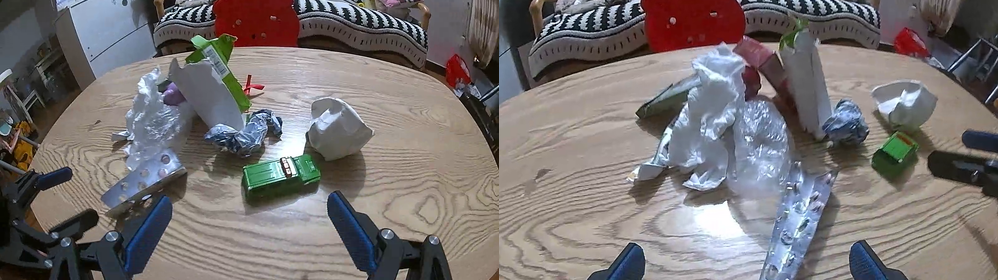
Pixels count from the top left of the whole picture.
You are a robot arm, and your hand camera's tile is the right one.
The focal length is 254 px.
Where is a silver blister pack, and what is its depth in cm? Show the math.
Location: (797, 222)
Opposite edges: (774, 222), (814, 235)
Apparent size = sqrt((814 - 774)**2 + (235 - 222)**2) = 42 px
Real size ~ 2.8 cm
Distance = focal length * real size / apparent size = 254 * 2.8 / 42 = 16.9 cm
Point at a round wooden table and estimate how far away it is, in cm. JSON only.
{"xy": [537, 218], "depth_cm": 17.2}
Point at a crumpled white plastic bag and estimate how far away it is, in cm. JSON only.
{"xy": [710, 120], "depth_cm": 19.9}
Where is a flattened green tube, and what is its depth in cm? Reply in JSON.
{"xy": [665, 97], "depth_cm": 25.6}
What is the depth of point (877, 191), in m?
0.213
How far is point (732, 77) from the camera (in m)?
0.201
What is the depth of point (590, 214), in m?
0.182
